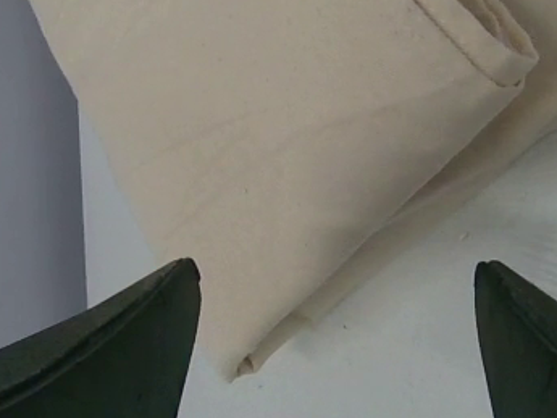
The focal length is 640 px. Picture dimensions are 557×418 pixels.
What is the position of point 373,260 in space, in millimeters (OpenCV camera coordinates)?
(35, 19, 232)

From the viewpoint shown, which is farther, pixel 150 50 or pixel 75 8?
pixel 75 8

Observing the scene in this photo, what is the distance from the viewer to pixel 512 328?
0.110 metres

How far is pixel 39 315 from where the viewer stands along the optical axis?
1.568 feet

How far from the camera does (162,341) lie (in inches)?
4.96

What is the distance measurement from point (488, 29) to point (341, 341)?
168mm

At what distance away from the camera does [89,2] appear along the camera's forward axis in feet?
0.835

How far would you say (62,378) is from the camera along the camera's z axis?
8.7 centimetres

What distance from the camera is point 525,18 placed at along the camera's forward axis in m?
0.144

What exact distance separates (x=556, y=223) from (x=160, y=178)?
0.143 metres

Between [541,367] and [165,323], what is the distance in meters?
0.071

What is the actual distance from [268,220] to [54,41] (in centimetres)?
14.7

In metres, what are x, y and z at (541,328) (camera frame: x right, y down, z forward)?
(0.041, 0.019, 0.095)

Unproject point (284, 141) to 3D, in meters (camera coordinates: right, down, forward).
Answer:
(0.002, -0.020, 0.188)

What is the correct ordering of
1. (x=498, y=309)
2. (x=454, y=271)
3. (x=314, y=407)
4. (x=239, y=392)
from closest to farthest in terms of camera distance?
(x=498, y=309) < (x=454, y=271) < (x=314, y=407) < (x=239, y=392)

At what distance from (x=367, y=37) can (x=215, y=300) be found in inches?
4.72

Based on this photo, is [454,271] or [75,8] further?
[75,8]

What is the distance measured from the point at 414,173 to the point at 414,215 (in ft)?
0.147

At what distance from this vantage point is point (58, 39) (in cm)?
28.2

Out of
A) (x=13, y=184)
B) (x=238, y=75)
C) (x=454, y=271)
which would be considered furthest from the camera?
(x=13, y=184)

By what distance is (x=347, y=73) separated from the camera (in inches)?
6.39

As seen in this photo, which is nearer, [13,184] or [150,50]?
[150,50]

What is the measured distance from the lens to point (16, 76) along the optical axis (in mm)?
425
